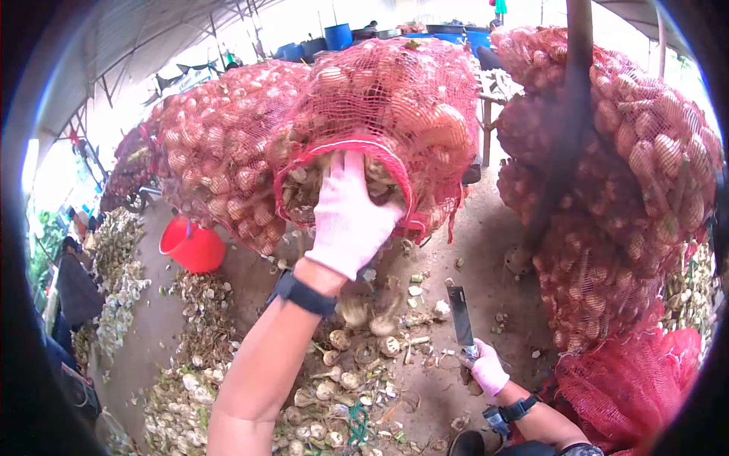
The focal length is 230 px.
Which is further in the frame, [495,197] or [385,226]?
[495,197]

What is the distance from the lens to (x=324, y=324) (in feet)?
2.314

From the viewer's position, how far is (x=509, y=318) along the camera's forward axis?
0.610 metres

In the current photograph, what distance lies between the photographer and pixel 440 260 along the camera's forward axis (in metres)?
0.798

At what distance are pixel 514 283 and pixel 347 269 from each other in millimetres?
709

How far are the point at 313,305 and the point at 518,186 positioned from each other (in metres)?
0.719

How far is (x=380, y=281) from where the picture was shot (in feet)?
2.543

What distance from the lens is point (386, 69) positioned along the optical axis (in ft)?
0.719

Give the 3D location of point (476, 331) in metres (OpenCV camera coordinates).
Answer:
(0.298, 0.325, 0.610)

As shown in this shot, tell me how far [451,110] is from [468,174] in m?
0.155

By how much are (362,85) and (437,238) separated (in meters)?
0.707

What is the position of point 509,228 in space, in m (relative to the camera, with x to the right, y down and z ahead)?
(0.532, 0.014, 0.835)

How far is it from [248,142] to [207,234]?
68.2 cm

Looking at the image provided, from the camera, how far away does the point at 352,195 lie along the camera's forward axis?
0.734ft

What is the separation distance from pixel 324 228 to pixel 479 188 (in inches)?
39.78

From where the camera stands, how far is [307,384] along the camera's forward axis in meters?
0.553

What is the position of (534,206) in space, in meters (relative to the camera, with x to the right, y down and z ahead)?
(0.484, -0.057, 0.605)

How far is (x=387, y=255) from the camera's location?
2.779 feet

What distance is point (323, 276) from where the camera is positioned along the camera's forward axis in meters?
0.205
